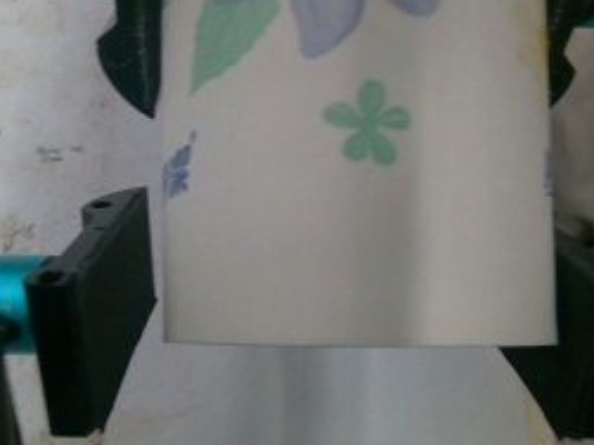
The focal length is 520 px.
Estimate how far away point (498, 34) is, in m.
0.06
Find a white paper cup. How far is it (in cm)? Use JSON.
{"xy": [353, 105], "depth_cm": 5.3}
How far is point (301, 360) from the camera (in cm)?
17.0
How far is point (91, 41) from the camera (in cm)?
19.2
